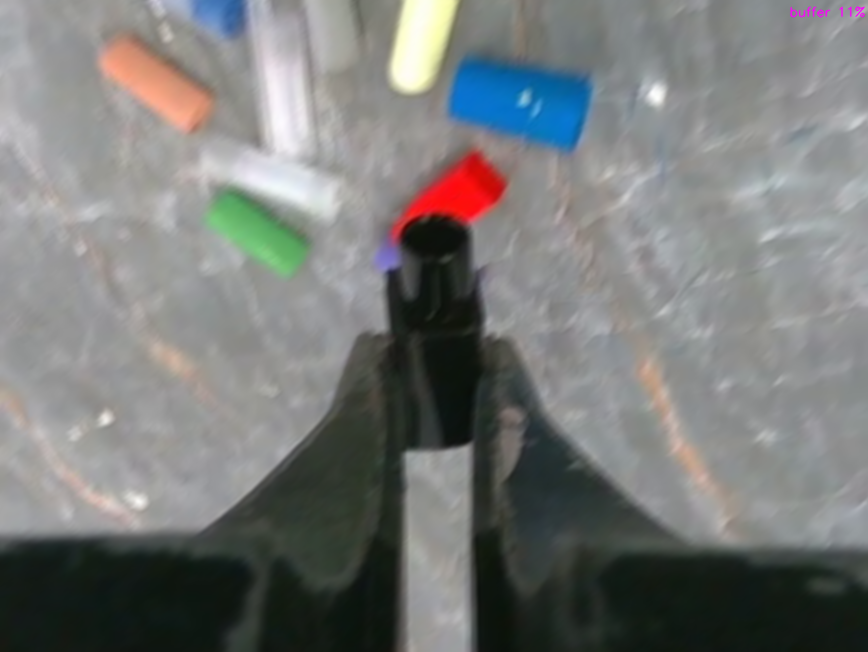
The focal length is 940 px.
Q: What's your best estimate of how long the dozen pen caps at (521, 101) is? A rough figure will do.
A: 0.03m
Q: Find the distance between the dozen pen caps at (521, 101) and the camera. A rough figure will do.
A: 0.22m
